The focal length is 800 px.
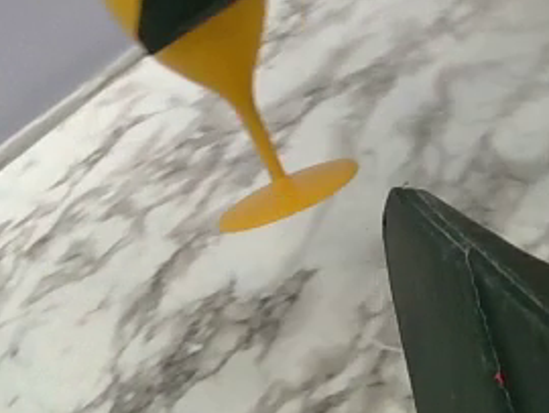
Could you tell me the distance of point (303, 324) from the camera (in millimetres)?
495

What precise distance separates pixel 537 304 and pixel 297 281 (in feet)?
1.397

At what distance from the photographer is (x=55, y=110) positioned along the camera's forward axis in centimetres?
74.6

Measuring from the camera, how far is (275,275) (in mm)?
526

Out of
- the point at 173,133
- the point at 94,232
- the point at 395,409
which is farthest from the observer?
the point at 173,133

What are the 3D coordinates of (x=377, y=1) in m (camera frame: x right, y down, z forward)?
(0.091, -0.182, 0.701)

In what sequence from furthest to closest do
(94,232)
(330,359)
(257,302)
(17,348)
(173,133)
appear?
(173,133) > (94,232) > (17,348) > (257,302) > (330,359)

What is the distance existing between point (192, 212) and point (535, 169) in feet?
0.782

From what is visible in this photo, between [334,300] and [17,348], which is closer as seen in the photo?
[334,300]

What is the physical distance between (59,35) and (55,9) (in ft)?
0.087

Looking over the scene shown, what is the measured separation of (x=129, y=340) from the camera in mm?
528

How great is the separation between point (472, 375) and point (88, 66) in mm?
712

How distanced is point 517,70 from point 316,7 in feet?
0.696

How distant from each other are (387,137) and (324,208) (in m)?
0.074

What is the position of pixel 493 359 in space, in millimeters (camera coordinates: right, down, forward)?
(26, 18, 102)

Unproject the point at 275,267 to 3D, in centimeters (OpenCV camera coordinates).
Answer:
(0.0, 3.9, 53.1)

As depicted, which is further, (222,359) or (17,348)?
(17,348)

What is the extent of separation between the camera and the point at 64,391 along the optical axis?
20.27 inches

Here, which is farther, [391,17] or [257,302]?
[391,17]

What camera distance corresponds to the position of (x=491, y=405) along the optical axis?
103mm

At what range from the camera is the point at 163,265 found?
564 millimetres

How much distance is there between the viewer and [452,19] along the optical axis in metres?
0.649

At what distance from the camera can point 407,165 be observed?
0.555 meters
